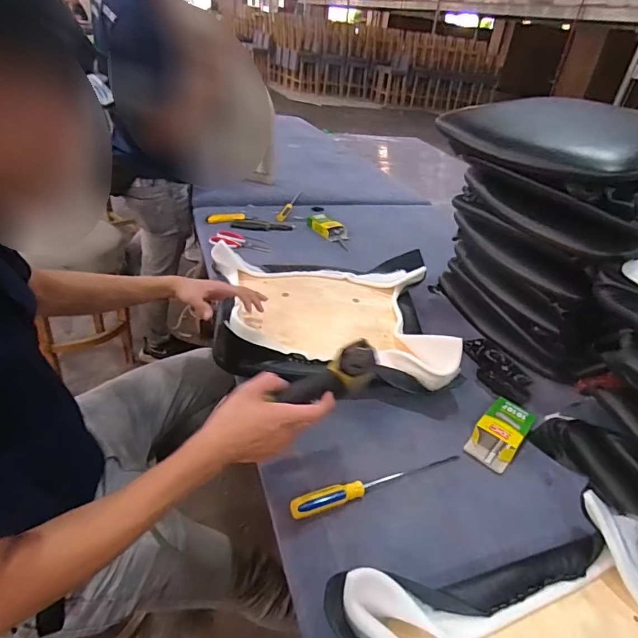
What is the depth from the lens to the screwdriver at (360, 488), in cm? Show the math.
Opposite edges: (290, 511), (458, 455)
Physical size across the line of sight ≈ 27.5 cm
Apparent size = √((458 - 290)² + (511 - 455)²) = 177 px
Focal length ≈ 450 px
Distance = focal length · physical size / apparent size = 450 · 27.5 / 177 = 69.9 cm
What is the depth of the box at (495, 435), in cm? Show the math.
Opposite edges: (516, 404), (481, 463)
Physical size across the line of sight ≈ 12.4 cm
Apparent size = √((516 - 481)² + (463 - 404)²) = 69 px
Distance = focal length · physical size / apparent size = 450 · 12.4 / 69 = 80.9 cm
